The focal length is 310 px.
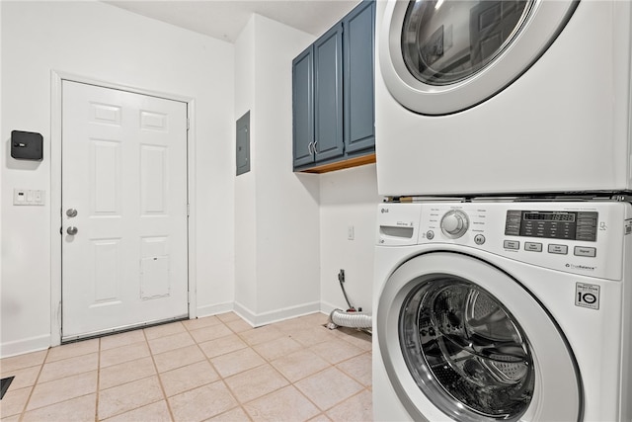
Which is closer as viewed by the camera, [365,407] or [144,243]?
[365,407]

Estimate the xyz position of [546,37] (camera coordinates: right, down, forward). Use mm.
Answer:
(523, -394, 698)

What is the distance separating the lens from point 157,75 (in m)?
2.49

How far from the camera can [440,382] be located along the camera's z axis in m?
0.96

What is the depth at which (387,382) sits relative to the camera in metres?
1.02

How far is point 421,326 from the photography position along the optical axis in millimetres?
1024

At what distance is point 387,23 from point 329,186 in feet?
5.54

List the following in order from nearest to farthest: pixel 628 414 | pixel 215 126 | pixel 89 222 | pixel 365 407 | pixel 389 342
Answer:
1. pixel 628 414
2. pixel 389 342
3. pixel 365 407
4. pixel 89 222
5. pixel 215 126

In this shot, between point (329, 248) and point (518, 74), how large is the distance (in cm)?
208

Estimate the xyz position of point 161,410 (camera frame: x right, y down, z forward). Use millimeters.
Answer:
(-703, 908, 1400)

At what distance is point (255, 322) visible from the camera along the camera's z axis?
242cm

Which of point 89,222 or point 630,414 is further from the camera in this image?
point 89,222

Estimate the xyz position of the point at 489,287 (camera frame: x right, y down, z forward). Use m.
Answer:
(0.43, 0.19, 0.76)

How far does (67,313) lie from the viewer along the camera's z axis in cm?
217

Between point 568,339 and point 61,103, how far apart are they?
9.65 feet

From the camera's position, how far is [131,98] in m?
2.40

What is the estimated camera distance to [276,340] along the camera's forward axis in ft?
7.03

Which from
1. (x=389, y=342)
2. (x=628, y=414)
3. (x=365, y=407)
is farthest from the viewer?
(x=365, y=407)

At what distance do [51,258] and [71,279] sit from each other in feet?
0.63

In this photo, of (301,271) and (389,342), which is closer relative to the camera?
(389,342)

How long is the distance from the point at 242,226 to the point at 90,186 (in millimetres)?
1138

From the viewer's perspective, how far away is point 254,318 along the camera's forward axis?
243 centimetres

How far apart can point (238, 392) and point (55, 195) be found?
6.00 feet
